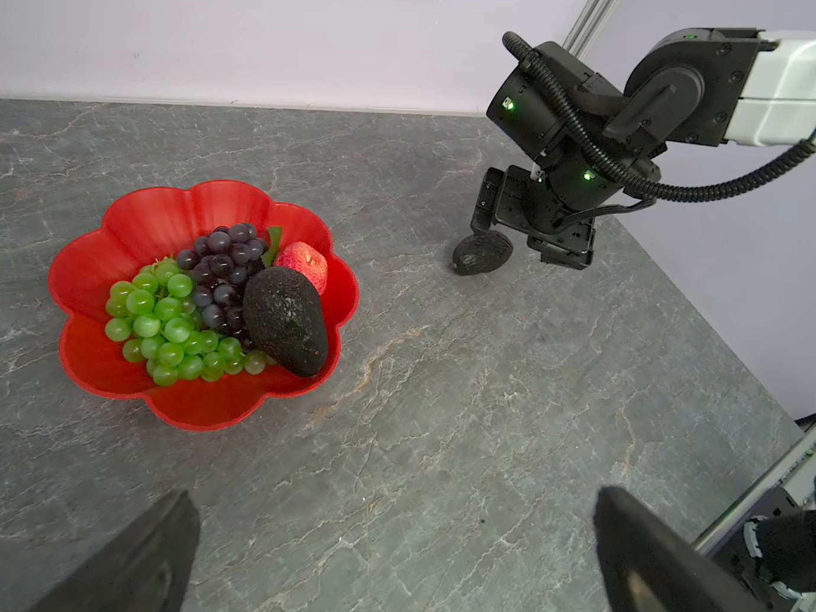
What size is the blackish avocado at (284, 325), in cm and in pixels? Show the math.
Real size ≈ 8.5 cm
Edges: (273, 266), (294, 373)
Apparent size = √((294 - 273)² + (373 - 266)²) = 109 px
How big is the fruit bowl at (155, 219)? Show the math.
Real size ≈ 24.8 cm
Edges: (65, 247), (339, 356)
Apparent size = √((339 - 65)² + (356 - 247)²) = 295 px
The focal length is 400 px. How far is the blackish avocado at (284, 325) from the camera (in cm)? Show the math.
Depth = focal length × real size / apparent size = 400 × 8.5 / 109 = 31.2 cm
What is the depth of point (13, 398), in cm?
31.0
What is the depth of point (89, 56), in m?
0.508
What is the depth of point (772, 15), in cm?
59.6
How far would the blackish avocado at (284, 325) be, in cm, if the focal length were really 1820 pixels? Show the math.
Depth = focal length × real size / apparent size = 1820 × 8.5 / 109 = 141.9 cm
